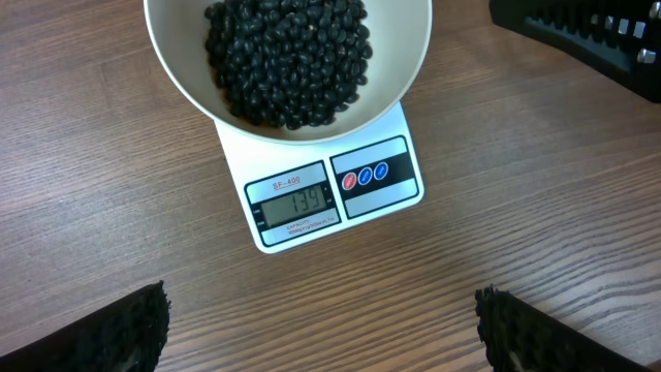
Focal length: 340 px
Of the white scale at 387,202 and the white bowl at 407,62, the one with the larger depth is the white scale.
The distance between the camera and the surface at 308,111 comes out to 24.8 cm.
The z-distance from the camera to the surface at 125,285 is 27.8 cm.
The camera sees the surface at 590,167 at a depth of 33.7 cm.
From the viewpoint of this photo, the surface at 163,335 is 9.5 cm away.
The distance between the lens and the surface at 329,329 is 30.2 cm.
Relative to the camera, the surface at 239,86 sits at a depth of 23.9 cm.
